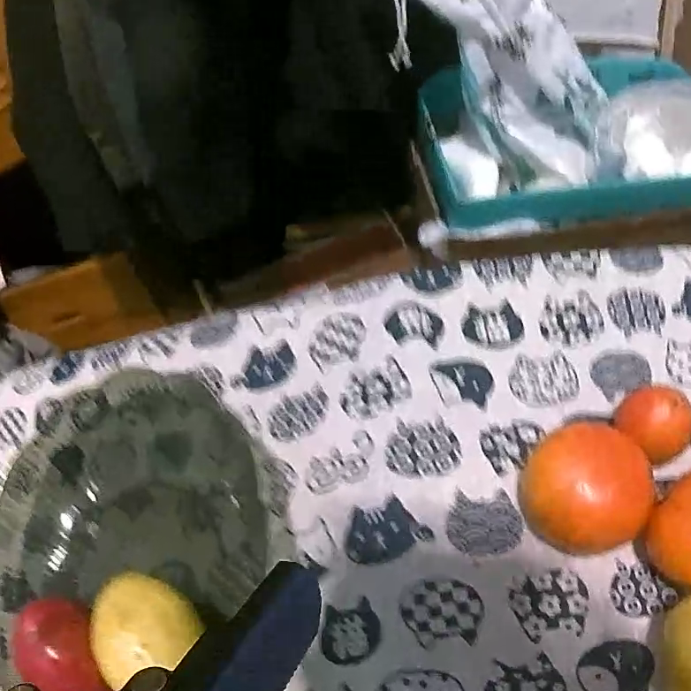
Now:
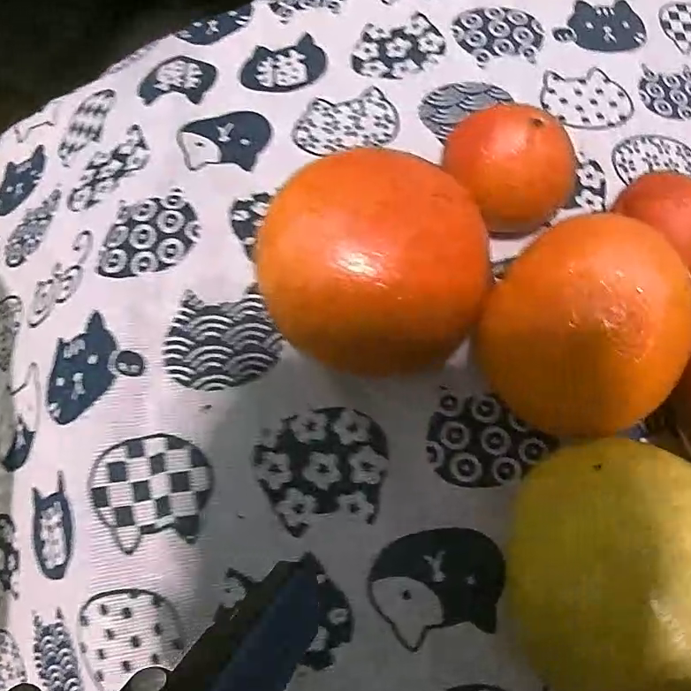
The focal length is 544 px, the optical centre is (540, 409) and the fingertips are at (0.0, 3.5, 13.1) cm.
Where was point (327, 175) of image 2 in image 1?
[570, 443]
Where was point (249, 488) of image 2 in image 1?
[506, 614]
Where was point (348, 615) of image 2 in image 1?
[564, 688]
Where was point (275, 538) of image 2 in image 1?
[521, 643]
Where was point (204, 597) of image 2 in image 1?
[478, 676]
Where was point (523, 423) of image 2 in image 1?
[664, 580]
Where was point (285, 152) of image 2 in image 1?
[506, 397]
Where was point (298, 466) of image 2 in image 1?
[535, 602]
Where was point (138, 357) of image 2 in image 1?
[429, 530]
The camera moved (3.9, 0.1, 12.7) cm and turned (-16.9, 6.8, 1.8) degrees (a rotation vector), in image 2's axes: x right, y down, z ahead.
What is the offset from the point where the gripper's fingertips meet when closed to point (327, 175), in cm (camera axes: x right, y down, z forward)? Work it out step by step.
Same point in image 1: (570, 443)
Lens distortion: too large to triangulate
Depth by eye ≈ 12.0 cm
Right of the camera ≈ -5.3 cm
Down from the camera ≈ -5.9 cm
From the fingertips = (right, down, depth) − fingertips = (-5.3, -5.9, 12.0) − (0.0, 3.5, 13.1) = (-5.3, -9.4, -1.1) cm
Would the fingertips close on that exact spot? no
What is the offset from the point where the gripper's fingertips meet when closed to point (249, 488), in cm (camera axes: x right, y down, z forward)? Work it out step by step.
Same point in image 1: (506, 614)
Lens distortion: too large to triangulate
Depth by eye ≈ 14.1 cm
Right of the camera ≈ -8.5 cm
Down from the camera ≈ 2.3 cm
From the fingertips = (right, down, depth) − fingertips = (-8.5, 2.3, 14.1) − (0.0, 3.5, 13.1) = (-8.5, -1.2, 1.0) cm
Would the fingertips close on that exact spot? no
